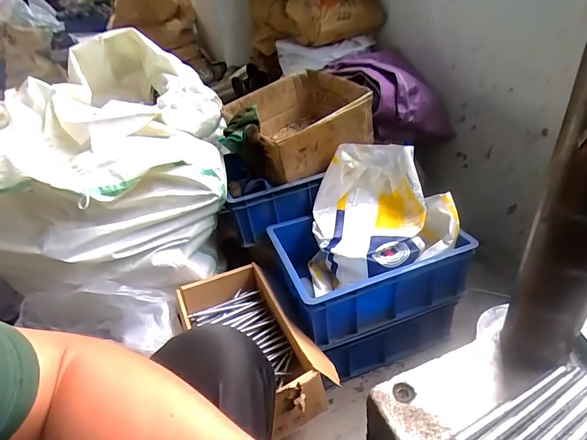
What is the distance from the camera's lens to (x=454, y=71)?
1.17m

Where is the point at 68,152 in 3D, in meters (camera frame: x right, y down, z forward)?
(-0.448, -0.135, 0.768)

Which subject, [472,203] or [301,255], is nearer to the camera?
[301,255]

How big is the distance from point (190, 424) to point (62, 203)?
2.255 feet

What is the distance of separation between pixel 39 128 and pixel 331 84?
68.0 centimetres

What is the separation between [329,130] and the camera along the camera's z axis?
897 mm

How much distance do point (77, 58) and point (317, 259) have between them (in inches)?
29.99

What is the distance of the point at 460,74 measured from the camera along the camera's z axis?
3.746 ft

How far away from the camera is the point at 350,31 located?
132.7cm

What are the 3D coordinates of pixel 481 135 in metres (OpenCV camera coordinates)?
(0.552, -0.248, 1.112)

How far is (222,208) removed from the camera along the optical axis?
2.973 ft

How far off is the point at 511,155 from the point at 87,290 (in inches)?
44.87

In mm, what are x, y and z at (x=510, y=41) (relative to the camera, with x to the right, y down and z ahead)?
(545, -446, 947)

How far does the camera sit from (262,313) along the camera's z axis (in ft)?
2.87

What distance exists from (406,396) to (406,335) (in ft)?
1.62

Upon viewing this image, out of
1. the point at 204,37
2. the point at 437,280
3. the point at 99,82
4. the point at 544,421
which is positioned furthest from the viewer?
the point at 204,37

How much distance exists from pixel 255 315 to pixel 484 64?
0.89 m

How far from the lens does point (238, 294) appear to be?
90.0 centimetres

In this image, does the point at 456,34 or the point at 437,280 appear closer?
the point at 437,280

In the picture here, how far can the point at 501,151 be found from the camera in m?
1.07

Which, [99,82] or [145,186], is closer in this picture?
[145,186]

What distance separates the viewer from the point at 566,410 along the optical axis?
34.5 centimetres

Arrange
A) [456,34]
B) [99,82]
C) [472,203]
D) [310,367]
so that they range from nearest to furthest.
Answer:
[310,367], [99,82], [456,34], [472,203]
